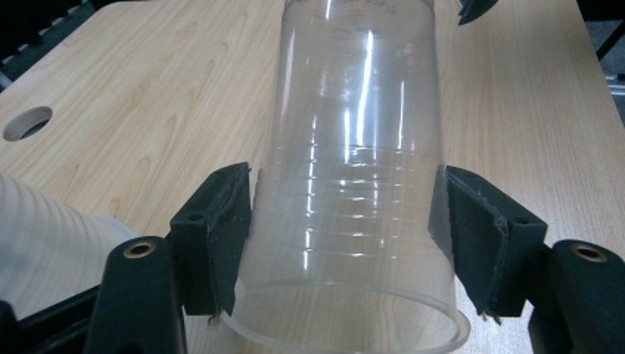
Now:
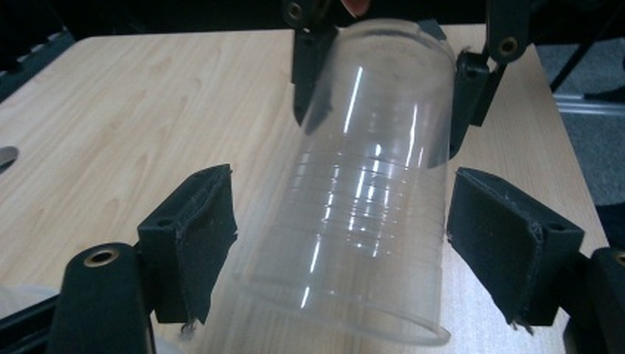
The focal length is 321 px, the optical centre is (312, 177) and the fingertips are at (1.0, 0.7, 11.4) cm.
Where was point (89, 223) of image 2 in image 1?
[123, 178]
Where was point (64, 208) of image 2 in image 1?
[98, 164]
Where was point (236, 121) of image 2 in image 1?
[265, 84]
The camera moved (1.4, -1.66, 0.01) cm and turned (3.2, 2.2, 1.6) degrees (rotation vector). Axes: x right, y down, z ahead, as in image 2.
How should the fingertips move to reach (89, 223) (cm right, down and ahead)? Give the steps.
In image 1: (123, 178)
Lens distortion: small
Corrected for the turn = (123, 178) rotated by (-3.2, -2.2, -1.6) degrees = (106, 202)
Shift in y = 202 - 223 = -21 px
Pixels from centre = 202 - 177 = 25 px
Depth = (focal length × move down - pixels from centre × move ahead) / shift = (321 × (-1.66) - 25 × 0.01) / (-21) = (-532.86 - 0.25) / (-21) = -533.11 / (-21) = 25.4 cm
Right of the camera ≈ -17.9 cm
Down from the camera ≈ 3.7 cm
From the fingertips = (right, down, depth) - fingertips = (-17.9, 3.7, 25.4) - (1.0, 0.7, 11.4) = (-18.9, 3.0, 14.0) cm
Would the fingertips close on that exact spot? no
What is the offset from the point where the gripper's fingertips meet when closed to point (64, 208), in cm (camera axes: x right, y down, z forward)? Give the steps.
In image 1: (98, 164)
Lens distortion: small
Corrected for the turn = (98, 164) rotated by (-3.2, -2.2, -1.6) degrees = (80, 188)
Shift in y = 188 - 208 = -20 px
Pixels from centre = 188 - 177 = 11 px
Depth = (focal length × move down - pixels from centre × move ahead) / shift = (321 × (-1.66) - 11 × 0.01) / (-20) = (-532.86 - 0.11) / (-20) = -532.97 / (-20) = 26.6 cm
Right of the camera ≈ -20.8 cm
Down from the camera ≈ 2.6 cm
From the fingertips = (right, down, depth) - fingertips = (-20.8, 2.6, 26.6) - (1.0, 0.7, 11.4) = (-21.8, 1.9, 15.2) cm
Would the fingertips close on that exact spot? no
